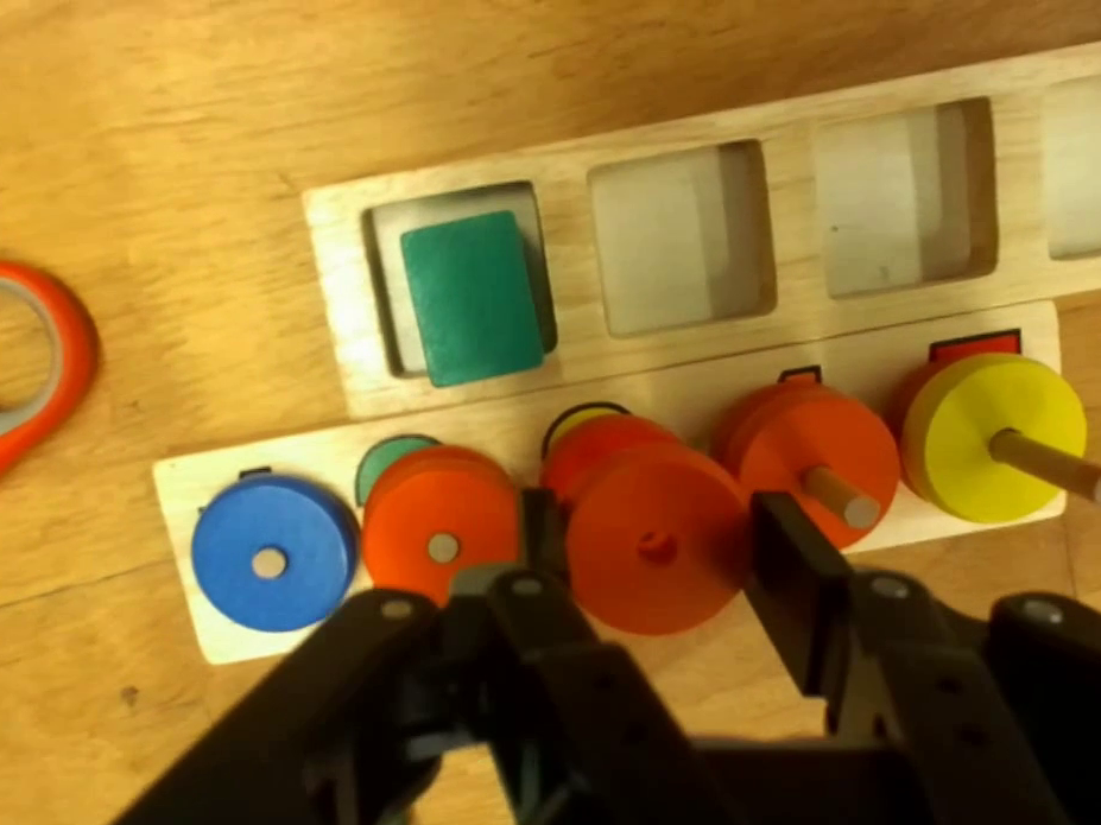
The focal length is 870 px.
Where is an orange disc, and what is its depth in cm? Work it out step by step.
Position in the image: (657, 586)
Edges: (640, 447), (679, 631)
Apparent size = sqrt((679 - 640)**2 + (631 - 447)**2) = 188 px
Actual size ~ 3.6 cm
Depth = focal length * actual size / apparent size = 870 * 3.6 / 188 = 16.7 cm
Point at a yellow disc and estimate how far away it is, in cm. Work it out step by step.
Position in the image: (973, 438)
Edges: (944, 511), (1038, 361)
Apparent size = sqrt((1038 - 944)**2 + (511 - 361)**2) = 177 px
Actual size ~ 3.7 cm
Depth = focal length * actual size / apparent size = 870 * 3.7 / 177 = 18.2 cm
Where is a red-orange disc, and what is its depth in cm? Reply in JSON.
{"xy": [792, 438], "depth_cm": 18.6}
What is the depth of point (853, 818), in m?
0.09
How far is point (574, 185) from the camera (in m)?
0.19
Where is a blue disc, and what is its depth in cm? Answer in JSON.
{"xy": [276, 524], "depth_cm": 19.9}
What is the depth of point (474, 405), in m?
0.20
